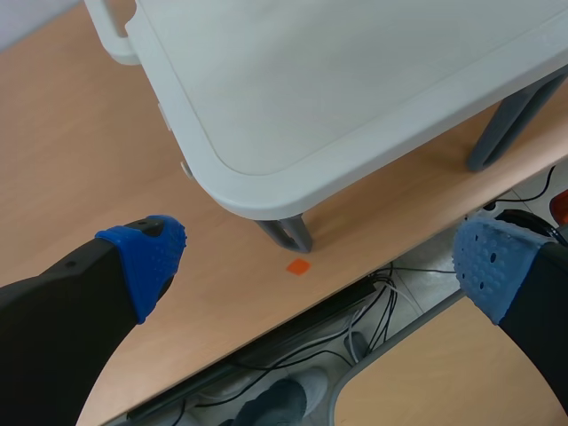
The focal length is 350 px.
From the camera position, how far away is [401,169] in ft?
1.448

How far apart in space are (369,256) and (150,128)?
1.262ft

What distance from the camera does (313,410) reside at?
98.8 centimetres

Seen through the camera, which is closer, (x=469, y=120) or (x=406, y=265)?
(x=469, y=120)

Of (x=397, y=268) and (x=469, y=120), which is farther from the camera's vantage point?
(x=397, y=268)

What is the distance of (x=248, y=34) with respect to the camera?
26.7 centimetres

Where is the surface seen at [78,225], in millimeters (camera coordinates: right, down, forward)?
(-313, 9, 520)

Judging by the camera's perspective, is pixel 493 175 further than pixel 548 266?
Yes

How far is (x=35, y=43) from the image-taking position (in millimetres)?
652

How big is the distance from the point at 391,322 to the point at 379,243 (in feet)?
2.294

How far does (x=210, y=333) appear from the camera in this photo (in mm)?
436

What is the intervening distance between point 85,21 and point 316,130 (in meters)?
0.645

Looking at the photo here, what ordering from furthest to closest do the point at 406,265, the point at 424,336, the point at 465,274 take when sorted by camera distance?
the point at 406,265 → the point at 424,336 → the point at 465,274

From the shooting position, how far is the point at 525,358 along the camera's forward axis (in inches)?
13.97

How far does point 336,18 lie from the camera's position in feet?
0.840

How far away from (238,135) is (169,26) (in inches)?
4.93

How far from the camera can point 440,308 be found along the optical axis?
0.386 m

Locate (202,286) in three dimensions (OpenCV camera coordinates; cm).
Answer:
(-11.0, 8.7, 45.4)

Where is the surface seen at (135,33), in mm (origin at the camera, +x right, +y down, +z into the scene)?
(-126, -155, 287)

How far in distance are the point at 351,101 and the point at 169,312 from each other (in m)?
0.356

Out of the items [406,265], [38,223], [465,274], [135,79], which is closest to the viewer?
[465,274]

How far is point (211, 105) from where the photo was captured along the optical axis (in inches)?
9.92

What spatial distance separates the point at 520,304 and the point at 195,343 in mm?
415
